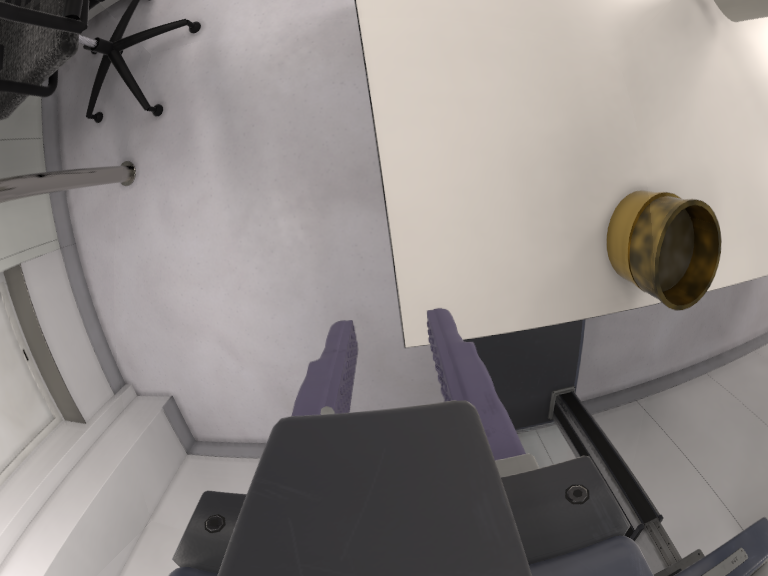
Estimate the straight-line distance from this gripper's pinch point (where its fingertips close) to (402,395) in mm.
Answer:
1361

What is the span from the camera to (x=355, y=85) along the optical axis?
1.053 m

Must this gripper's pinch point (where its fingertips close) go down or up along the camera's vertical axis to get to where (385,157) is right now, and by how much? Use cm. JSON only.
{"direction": "up", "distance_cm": 13.3}

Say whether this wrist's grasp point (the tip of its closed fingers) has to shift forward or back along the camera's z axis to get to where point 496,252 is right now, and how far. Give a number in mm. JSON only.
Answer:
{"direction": "forward", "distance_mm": 141}

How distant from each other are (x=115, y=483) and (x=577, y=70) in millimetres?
1759

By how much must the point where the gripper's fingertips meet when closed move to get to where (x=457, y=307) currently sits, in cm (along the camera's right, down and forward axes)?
(6.7, -0.2, 15.9)

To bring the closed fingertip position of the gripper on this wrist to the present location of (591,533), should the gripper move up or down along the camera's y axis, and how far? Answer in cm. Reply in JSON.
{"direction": "down", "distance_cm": 1.9}

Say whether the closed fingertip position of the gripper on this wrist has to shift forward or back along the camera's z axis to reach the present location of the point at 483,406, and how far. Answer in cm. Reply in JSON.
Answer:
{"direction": "back", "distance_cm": 7.7}

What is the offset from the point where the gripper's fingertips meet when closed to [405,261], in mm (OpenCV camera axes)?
(16, -45, 145)

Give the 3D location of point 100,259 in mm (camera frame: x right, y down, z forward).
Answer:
(-1352, -136, 1248)

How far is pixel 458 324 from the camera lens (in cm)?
33.2

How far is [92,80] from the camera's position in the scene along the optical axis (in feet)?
3.181

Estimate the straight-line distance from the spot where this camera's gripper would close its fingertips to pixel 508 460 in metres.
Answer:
0.104

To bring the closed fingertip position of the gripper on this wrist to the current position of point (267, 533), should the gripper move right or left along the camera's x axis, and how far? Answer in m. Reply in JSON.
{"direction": "left", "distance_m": 0.016}

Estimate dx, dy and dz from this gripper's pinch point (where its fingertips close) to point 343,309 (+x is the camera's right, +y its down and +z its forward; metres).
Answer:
(-0.160, 0.062, 1.153)

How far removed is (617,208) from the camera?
288 mm

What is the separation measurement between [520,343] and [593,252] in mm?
838

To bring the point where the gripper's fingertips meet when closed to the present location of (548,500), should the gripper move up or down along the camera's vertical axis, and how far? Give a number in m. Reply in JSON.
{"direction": "down", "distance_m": 0.016}

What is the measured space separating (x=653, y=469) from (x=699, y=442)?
0.320 metres

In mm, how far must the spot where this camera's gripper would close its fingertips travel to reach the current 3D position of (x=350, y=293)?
1139
